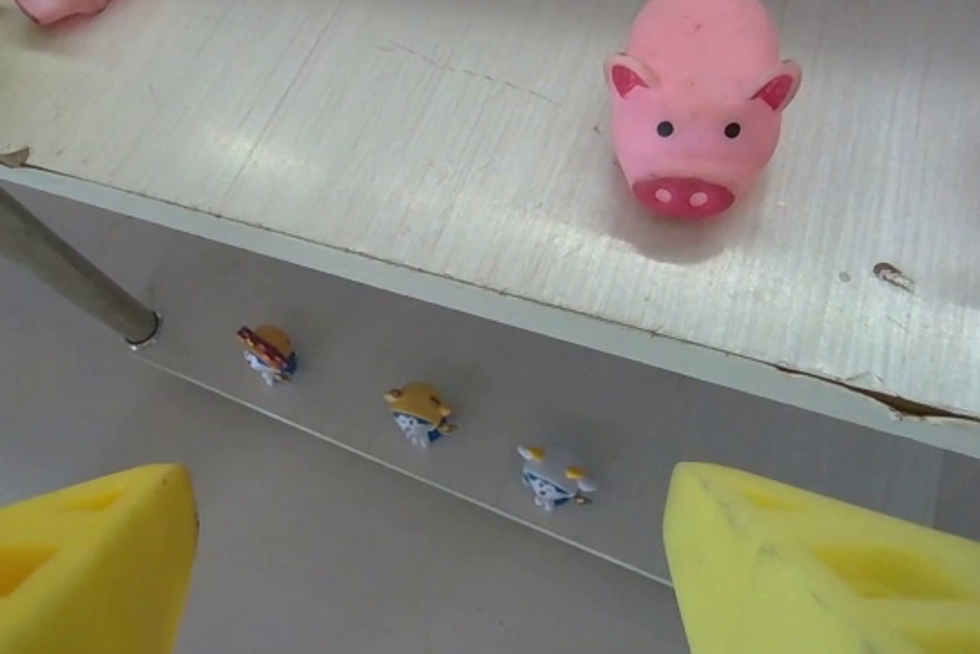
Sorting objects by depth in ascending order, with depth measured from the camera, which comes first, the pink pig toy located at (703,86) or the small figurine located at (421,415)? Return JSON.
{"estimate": "the pink pig toy"}
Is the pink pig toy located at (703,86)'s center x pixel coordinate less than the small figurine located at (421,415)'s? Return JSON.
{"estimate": "no"}
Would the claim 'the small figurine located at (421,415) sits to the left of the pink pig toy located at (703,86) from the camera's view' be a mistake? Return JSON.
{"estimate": "no"}
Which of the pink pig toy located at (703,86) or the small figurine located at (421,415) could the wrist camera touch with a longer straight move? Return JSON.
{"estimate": "the small figurine"}
